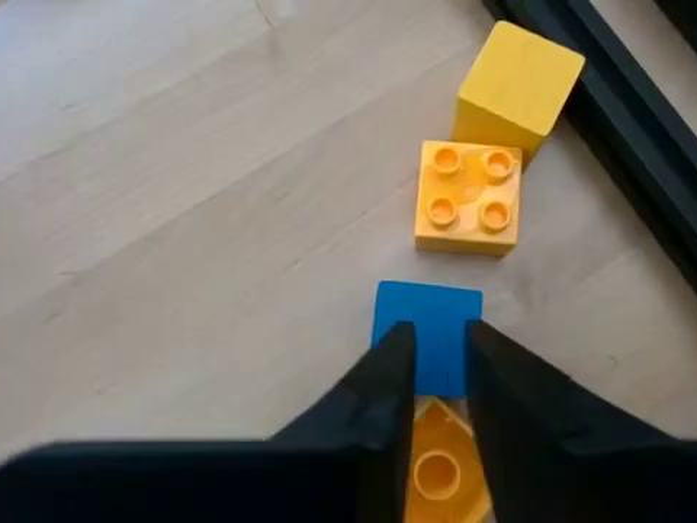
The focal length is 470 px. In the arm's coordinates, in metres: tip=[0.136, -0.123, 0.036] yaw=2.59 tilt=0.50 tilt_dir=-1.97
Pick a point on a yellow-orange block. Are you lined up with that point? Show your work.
Yellow-orange block: at (434, 453)
Spot straight below the gripper: (448, 340)
Error right in the picture ≈ -0.004 m
Error up in the picture ≈ -0.033 m
Picture right, in the arm's axes = (cos(yaw), sin(yaw)) = (cos(2.59), sin(2.59)) = (-0.852, 0.524)
Picture up, in the arm's axes = (-sin(yaw), cos(yaw)) = (-0.524, -0.852)
Move = error right × picture right + error up × picture up = -0.004 × (-0.852, 0.524) + (-0.033) × (-0.524, -0.852) = (0.021, 0.026) m
Goal = tip + move = (0.136, -0.123) + (0.021, 0.026) = (0.157, -0.097) m
Distance to move = √(0.021² + 0.026²) = 0.033 m
Lined up (within 0.02 m)? 0.033 ≥ 0.02, so no
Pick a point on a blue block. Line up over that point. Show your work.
Blue block: at (427, 327)
Spot straight below the gripper: (448, 340)
Error right in the picture ≈ -0.005 m
Error up in the picture ≈ 0.003 m
Picture right, in the arm's axes = (cos(yaw), sin(yaw)) = (cos(2.59), sin(2.59)) = (-0.852, 0.524)
Picture up, in the arm's axes = (-sin(yaw), cos(yaw)) = (-0.524, -0.852)
Move = error right × picture right + error up × picture up = -0.005 × (-0.852, 0.524) + 0.003 × (-0.524, -0.852) = (0.003, -0.005) m
Goal = tip + move = (0.136, -0.123) + (0.003, -0.005) = (0.139, -0.128) m
Distance to move = √(0.003² + (-0.005)²) = 0.006 m
Already lined up (within 0.02 m)? 0.006 < 0.02, so yes
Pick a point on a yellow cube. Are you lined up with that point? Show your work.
Yellow cube: at (519, 84)
Spot straight below the gripper: (448, 340)
Error right in the picture ≈ 0.022 m
Error up in the picture ≈ 0.076 m
Picture right, in the arm's axes = (cos(yaw), sin(yaw)) = (cos(2.59), sin(2.59)) = (-0.852, 0.524)
Picture up, in the arm's axes = (-sin(yaw), cos(yaw)) = (-0.524, -0.852)
Move = error right × picture right + error up × picture up = 0.022 × (-0.852, 0.524) + 0.076 × (-0.524, -0.852) = (-0.059, -0.053) m
Goal = tip + move = (0.136, -0.123) + (-0.059, -0.053) = (0.077, -0.176) m
Distance to move = √((-0.059)² + (-0.053)²) = 0.079 m
Lined up (within 0.02 m)? 0.079 ≥ 0.02, so no
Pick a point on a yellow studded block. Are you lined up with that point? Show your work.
Yellow studded block: at (471, 196)
Spot straight below the gripper: (448, 340)
Error right in the picture ≈ 0.007 m
Error up in the picture ≈ 0.043 m
Picture right, in the arm's axes = (cos(yaw), sin(yaw)) = (cos(2.59), sin(2.59)) = (-0.852, 0.524)
Picture up, in the arm's axes = (-sin(yaw), cos(yaw)) = (-0.524, -0.852)
Move = error right × picture right + error up × picture up = 0.007 × (-0.852, 0.524) + 0.043 × (-0.524, -0.852) = (-0.028, -0.033) m
Goal = tip + move = (0.136, -0.123) + (-0.028, -0.033) = (0.108, -0.156) m
Distance to move = √((-0.028)² + (-0.033)²) = 0.043 m
Lined up (within 0.02 m)? 0.043 ≥ 0.02, so no
